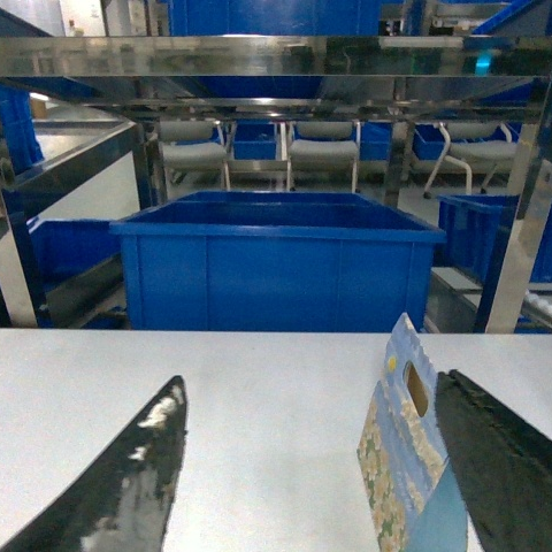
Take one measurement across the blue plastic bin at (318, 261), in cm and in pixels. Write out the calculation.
Actual size ~ 44.7 cm
Opposite edges: (123, 260), (431, 263)
Size in the image = sqrt((431 - 123)**2 + (263 - 260)**2) = 308 px
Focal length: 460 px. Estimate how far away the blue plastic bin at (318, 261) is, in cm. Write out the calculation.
Depth = focal length * actual size / size in the image = 460 * 44.7 / 308 = 66.8 cm
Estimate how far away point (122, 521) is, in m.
0.07
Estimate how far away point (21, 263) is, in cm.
60.6
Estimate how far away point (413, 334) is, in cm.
33.5
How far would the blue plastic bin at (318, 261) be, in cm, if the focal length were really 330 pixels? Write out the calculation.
Depth = focal length * actual size / size in the image = 330 * 44.7 / 308 = 47.9 cm
